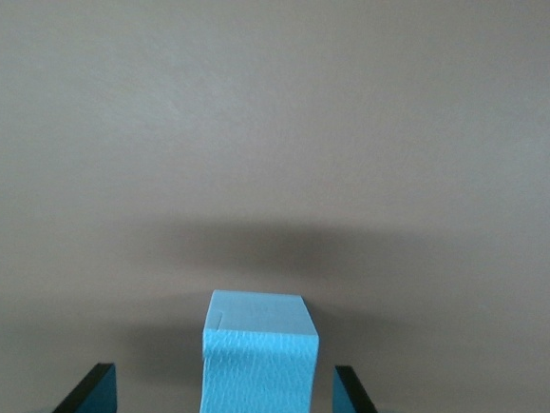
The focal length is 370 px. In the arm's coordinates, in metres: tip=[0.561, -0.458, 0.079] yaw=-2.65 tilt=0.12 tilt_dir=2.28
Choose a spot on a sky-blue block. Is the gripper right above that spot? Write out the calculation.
Sky-blue block: pixel (258, 366)
Where the gripper would land: (226, 353)
Error right in the picture ≈ 0.015 m
Error up in the picture ≈ -0.007 m
Picture right, in the arm's axes = (cos(yaw), sin(yaw)) = (cos(-2.65), sin(-2.65)) = (-0.882, -0.472)
Picture up, in the arm's axes = (-sin(yaw), cos(yaw)) = (0.472, -0.882)
Move = error right × picture right + error up × picture up = 0.015 × (-0.882, -0.472) + (-0.007) × (0.472, -0.882) = (-0.017, -0.001) m
New position = tip + move = (0.561, -0.458) + (-0.017, -0.001) = (0.544, -0.459) m
Length of the move = √((-0.017)² + (-0.001)²) = 0.017 m
Lined up (within 0.02 m)? 0.017 < 0.02, so yes
